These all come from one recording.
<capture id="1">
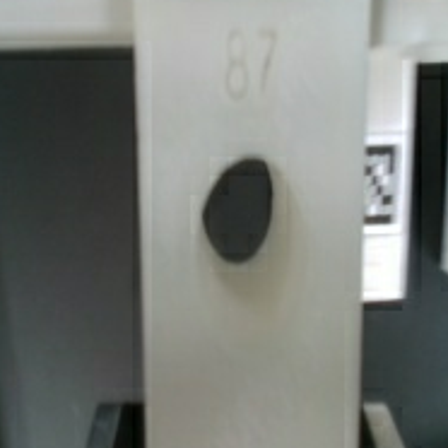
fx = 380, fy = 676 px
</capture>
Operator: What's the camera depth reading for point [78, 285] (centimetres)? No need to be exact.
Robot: The distance between the lens and point [78, 285] is 20cm.
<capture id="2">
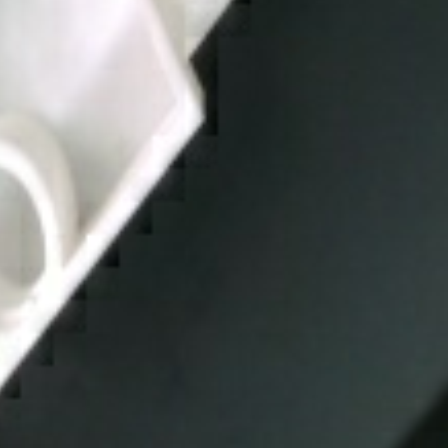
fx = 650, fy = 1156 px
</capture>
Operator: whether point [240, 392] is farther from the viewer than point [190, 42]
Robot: Yes.
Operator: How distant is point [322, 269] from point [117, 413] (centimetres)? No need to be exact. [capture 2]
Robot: Point [322, 269] lies at a distance from point [117, 413] of about 7cm.
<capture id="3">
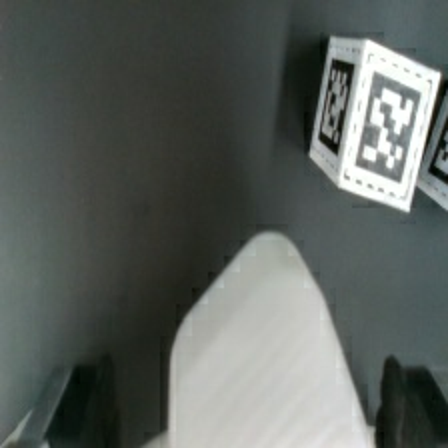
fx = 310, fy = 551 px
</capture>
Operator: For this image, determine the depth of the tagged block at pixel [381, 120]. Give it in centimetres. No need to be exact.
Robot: The range from the camera to the tagged block at pixel [381, 120] is 12cm.
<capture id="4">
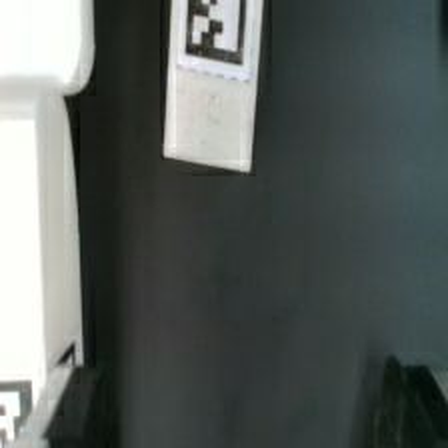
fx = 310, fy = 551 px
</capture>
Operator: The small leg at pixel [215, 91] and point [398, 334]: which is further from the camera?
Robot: Of the small leg at pixel [215, 91] and point [398, 334], the more distant from the viewpoint is point [398, 334].
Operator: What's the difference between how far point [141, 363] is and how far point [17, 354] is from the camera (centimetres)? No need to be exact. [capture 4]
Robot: Seen from the camera, point [141, 363] lies further off than point [17, 354] by about 3cm.
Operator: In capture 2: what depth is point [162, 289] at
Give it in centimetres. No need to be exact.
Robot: In camera coordinates, point [162, 289] has a depth of 20cm.
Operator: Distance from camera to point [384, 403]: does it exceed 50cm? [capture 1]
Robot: No.
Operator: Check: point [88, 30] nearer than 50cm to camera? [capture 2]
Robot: Yes.
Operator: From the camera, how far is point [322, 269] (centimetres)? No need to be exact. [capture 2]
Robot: Point [322, 269] is at a depth of 20cm.
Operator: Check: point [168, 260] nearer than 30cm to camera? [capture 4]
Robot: Yes.
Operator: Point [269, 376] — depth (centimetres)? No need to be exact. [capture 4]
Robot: Point [269, 376] has a depth from the camera of 15cm.
